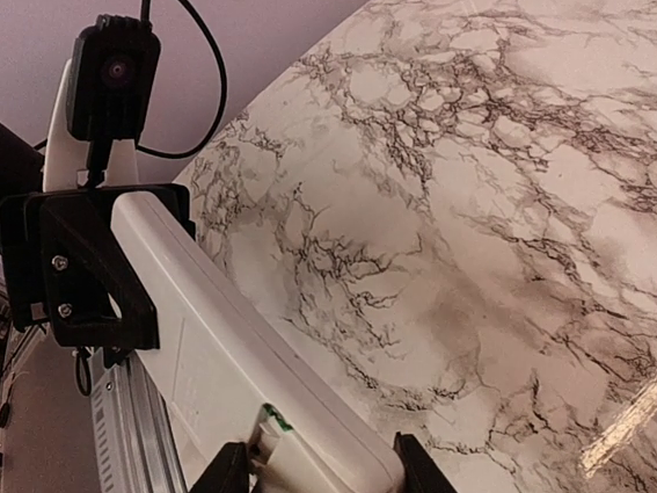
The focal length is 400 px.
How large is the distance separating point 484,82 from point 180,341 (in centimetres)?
32.5

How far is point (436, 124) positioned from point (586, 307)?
19.8cm

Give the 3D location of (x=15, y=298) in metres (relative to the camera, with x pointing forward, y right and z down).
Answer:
(0.145, -0.146, 0.024)

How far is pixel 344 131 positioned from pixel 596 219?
0.828 ft

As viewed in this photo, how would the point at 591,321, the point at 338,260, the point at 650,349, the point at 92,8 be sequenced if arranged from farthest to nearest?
the point at 92,8 → the point at 338,260 → the point at 591,321 → the point at 650,349

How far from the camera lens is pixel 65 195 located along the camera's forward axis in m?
0.140

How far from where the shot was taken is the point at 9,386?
60.6 cm

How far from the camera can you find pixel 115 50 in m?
0.132

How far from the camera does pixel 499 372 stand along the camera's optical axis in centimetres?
19.6

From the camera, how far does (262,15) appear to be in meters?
0.551

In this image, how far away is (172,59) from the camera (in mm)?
524

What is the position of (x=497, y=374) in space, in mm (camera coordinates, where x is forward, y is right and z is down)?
(197, 93, 69)

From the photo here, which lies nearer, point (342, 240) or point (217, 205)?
point (342, 240)

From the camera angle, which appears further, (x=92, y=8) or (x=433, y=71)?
(x=92, y=8)

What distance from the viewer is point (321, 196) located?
353mm

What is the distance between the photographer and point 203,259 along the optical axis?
0.111 meters

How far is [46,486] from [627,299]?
636 millimetres

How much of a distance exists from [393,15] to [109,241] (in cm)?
49.0

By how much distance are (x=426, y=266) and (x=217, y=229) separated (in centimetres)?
25.0

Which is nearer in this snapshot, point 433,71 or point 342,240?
point 342,240

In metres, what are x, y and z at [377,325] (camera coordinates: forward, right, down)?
(0.256, 0.032, 0.051)

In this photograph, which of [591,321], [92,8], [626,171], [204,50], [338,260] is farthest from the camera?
[204,50]

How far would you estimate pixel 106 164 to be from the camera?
166 millimetres
